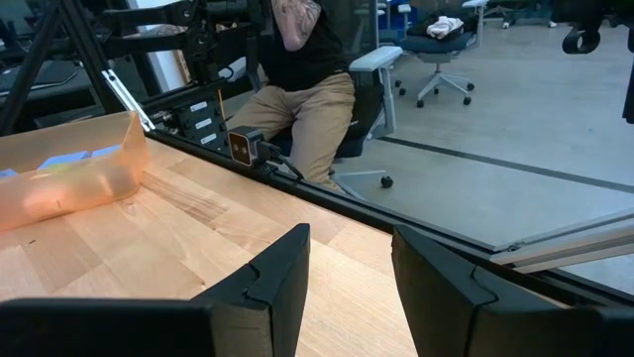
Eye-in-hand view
How far is the spot at pixel x=609, y=134 from me, looking through this camera in inches? Return JSON.

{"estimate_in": 78.4}

Out of the spot at pixel x=173, y=143 and the spot at pixel x=83, y=188, which one is the farther away? Return JSON.

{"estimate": "spot at pixel x=173, y=143"}

Can you tell how far the spot at pixel x=186, y=260 is from the camera in inches? Return JSON.

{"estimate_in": 12.3}

Estimate how far from the lens the spot at pixel x=135, y=219 is. In inches, please. Return JSON.

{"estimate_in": 15.0}

Report the depth value at the spot at pixel x=196, y=286. In inches, please. Return JSON.

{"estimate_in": 11.1}

